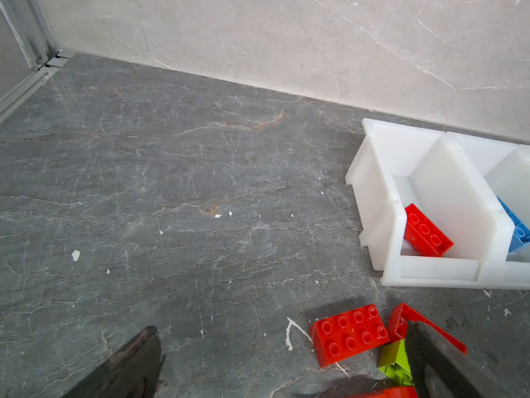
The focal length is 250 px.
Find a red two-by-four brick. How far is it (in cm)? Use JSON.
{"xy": [353, 331], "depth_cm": 22.0}
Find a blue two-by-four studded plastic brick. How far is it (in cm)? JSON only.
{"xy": [523, 237], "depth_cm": 30.4}
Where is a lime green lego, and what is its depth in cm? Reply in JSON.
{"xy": [393, 364], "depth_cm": 21.5}
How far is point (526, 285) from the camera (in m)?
0.272
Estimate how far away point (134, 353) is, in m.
0.080
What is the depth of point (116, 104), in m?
0.354
